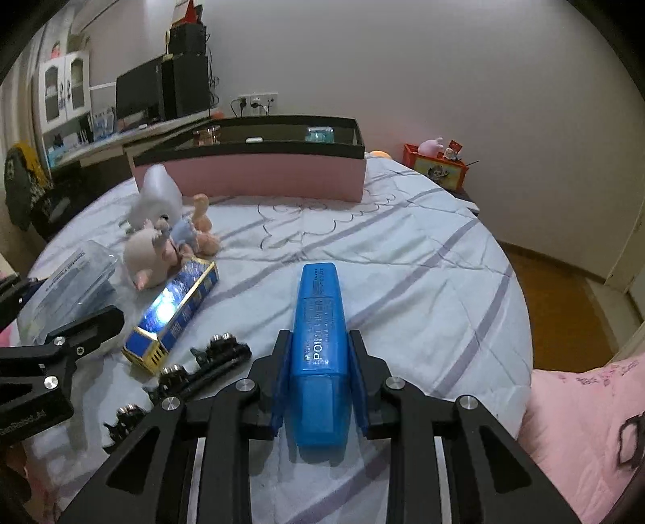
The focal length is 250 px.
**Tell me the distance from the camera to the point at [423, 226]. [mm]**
about 206 mm

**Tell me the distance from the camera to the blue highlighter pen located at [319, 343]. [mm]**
about 103 mm

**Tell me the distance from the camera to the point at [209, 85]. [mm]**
about 1018 mm

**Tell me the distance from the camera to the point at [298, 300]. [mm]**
about 128 mm

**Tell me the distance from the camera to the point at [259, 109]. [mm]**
about 1153 mm

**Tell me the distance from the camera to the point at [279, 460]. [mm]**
about 77 mm

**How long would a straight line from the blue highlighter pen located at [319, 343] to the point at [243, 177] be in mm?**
about 198 mm

